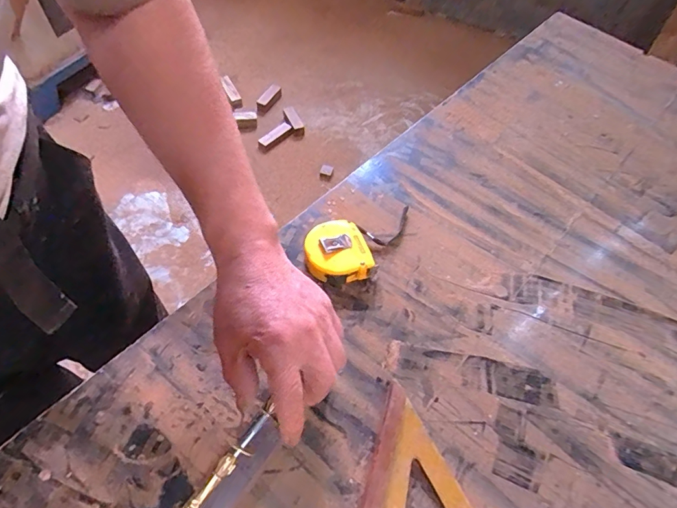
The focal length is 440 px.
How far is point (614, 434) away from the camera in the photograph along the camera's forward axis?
403 mm

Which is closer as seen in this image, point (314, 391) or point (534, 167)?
point (314, 391)

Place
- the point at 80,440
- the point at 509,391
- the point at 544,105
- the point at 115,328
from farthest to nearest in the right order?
1. the point at 544,105
2. the point at 115,328
3. the point at 509,391
4. the point at 80,440

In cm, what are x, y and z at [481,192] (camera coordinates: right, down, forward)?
(18.0, -7.7, 55.3)

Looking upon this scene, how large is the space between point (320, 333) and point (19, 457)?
271 mm

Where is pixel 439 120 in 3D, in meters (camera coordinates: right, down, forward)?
(0.143, -0.189, 0.622)

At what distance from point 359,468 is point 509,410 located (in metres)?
0.15

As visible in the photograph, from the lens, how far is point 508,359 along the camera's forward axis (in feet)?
1.43

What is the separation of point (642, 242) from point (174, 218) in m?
1.24

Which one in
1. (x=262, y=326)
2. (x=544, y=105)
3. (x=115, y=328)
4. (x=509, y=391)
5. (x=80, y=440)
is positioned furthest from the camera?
(x=544, y=105)

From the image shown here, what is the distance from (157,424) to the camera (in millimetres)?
385

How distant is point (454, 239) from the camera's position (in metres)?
0.51

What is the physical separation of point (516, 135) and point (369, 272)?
12.54 inches

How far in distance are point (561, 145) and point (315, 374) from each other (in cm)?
49.4

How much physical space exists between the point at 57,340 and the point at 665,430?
0.60 m

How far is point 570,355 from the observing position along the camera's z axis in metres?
0.44

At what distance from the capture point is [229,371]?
1.108 ft

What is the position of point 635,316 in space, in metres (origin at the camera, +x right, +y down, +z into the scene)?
(0.319, 0.067, 0.471)

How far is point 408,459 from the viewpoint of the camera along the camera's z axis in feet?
1.23

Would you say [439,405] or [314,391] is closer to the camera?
[314,391]

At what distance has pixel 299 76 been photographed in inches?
76.47

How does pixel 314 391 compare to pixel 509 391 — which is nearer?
pixel 314 391

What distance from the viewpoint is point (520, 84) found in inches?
26.70
